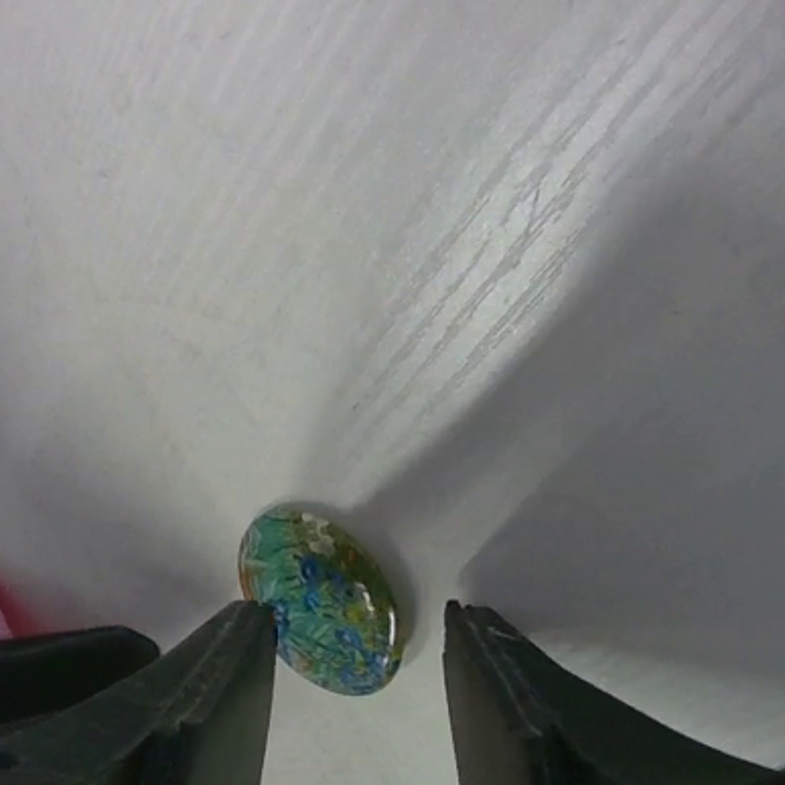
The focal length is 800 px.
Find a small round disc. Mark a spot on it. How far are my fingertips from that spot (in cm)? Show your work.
Where the fingertips would meet: pixel (347, 584), depth ≈ 14.9 cm
Small round disc: pixel (329, 593), depth ≈ 16.2 cm
Ahead = object depth - fingertip depth = 16.2 - 14.9 = 1.3 cm
Right of the fingertips ≈ -0.4 cm
Down from the fingertips ≈ 0.3 cm
Straight-line distance = √(ahead² + right² + down²) = √(1.3² + (-0.4)² + 0.3²) = 1.4 cm
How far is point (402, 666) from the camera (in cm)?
16.9
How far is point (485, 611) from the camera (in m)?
0.13
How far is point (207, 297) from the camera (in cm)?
15.0
